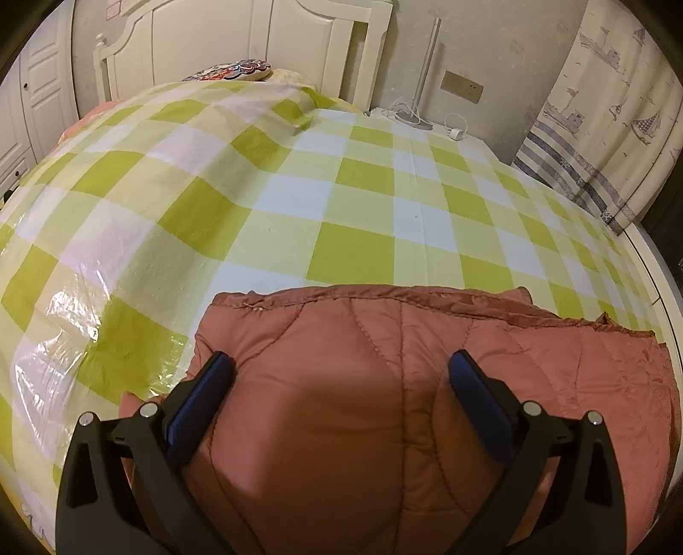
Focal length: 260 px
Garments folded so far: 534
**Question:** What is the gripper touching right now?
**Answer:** Its two fingers are against a reddish-brown quilted piece of fabric.

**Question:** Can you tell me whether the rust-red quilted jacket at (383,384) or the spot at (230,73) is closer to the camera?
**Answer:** the rust-red quilted jacket

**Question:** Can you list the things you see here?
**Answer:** I can see a reddish-brown quilted item, a green and white checked cover, a white headboard, a patterned curtain, a thin upright pole on a base, white cables and a wall plate.

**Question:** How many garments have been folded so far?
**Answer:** So far, 534 garments have been folded.

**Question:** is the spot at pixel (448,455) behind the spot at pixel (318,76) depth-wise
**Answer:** no

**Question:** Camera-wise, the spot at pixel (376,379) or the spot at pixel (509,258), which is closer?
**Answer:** the spot at pixel (376,379)

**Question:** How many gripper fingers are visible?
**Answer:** Two fingers.

